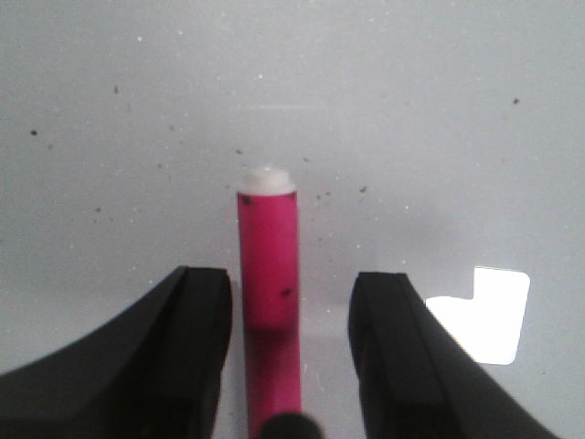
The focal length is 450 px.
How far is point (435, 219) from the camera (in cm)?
12.6
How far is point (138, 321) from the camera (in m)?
0.086
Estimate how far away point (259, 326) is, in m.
0.117
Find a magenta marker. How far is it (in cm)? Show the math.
Position in the image: (267, 197)
Edges: (265, 167), (277, 413)
Span in the image = √((277 − 265)² + (413 − 167)²) = 246 px
Physical span ≈ 6.7 cm
Depth = focal length × physical span / span in the image = 450 × 6.7 / 246 = 12.3 cm
